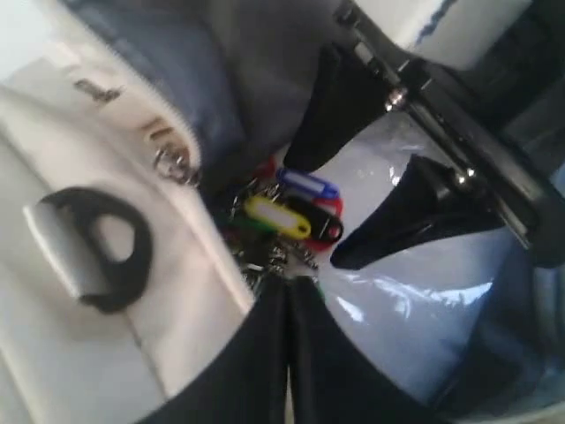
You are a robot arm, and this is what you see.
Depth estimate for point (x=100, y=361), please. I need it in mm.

140

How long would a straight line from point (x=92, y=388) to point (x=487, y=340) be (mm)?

201

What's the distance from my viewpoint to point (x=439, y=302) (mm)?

269

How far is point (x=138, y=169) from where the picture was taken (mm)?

188

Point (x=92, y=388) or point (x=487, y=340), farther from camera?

point (x=487, y=340)

